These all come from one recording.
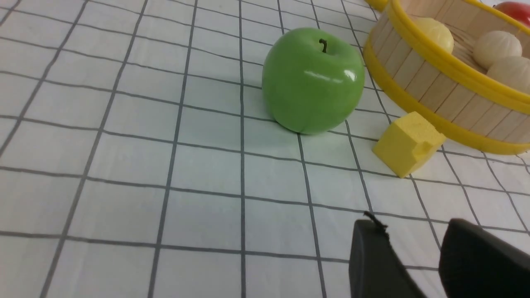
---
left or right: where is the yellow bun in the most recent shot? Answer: right
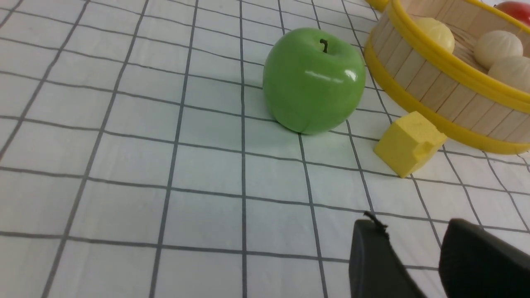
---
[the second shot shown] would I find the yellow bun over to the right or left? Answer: right
